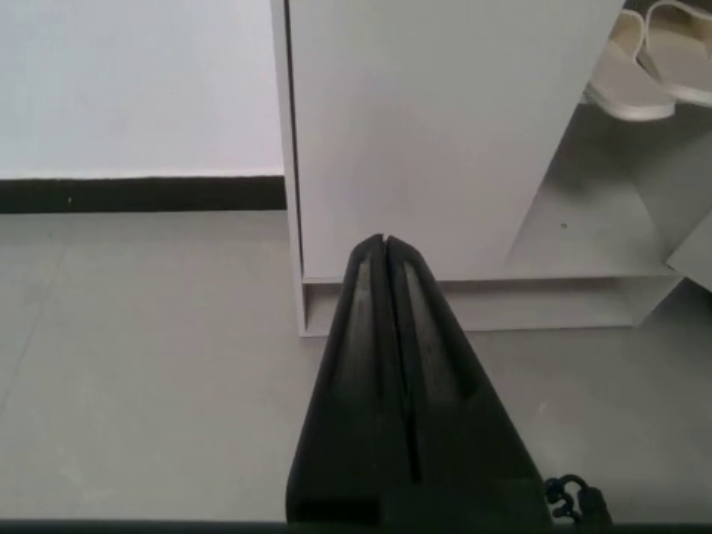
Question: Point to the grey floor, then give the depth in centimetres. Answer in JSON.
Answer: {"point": [95, 370], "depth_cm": 70.0}

